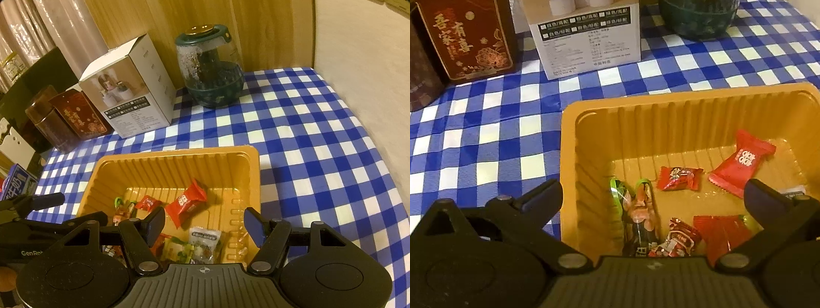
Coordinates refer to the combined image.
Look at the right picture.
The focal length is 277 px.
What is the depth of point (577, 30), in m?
0.316
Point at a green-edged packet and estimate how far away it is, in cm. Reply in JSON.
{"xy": [640, 213], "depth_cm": 22.5}
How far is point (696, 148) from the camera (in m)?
0.299
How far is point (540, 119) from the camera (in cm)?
31.9
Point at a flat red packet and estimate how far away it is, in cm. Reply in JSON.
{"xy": [719, 232], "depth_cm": 22.1}
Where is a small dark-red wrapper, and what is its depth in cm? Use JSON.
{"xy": [679, 241], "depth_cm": 21.4}
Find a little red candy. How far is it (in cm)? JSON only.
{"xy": [679, 178], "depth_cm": 26.3}
